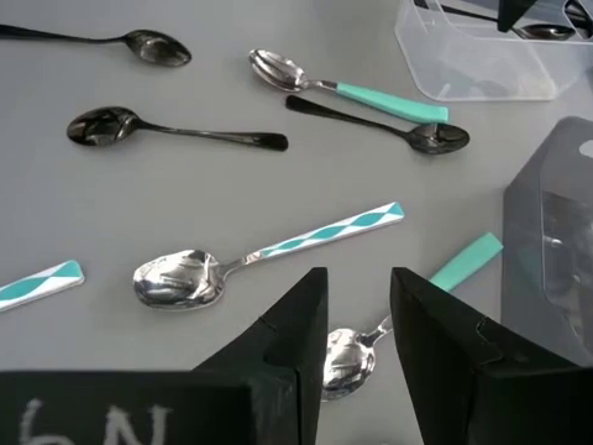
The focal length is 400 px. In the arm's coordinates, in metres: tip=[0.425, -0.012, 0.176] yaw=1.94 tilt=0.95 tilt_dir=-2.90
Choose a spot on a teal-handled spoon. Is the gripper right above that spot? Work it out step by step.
Teal-handled spoon: at (261, 252)
Going straight down, the gripper lands at: (298, 396)
Gap right in the image ≈ -0.032 m
Gap up in the image ≈ 0.092 m
Image right, in the arm's axes = (cos(yaw), sin(yaw)) = (cos(1.94), sin(1.94)) = (-0.361, 0.933)
Image up, in the arm's axes = (-sin(yaw), cos(yaw)) = (-0.933, -0.361)
Move = gap right * image right + gap up * image up = -0.032 * (-0.361, 0.933) + 0.092 * (-0.933, -0.361) = (-0.074, -0.063) m
Target = tip + move = (0.425, -0.012) + (-0.074, -0.063) = (0.351, -0.075) m
Length of the move = sqrt((-0.074)^2 + (-0.063)^2) = 0.097 m
Lined up (within 0.02 m)? 0.097 >= 0.02, so no
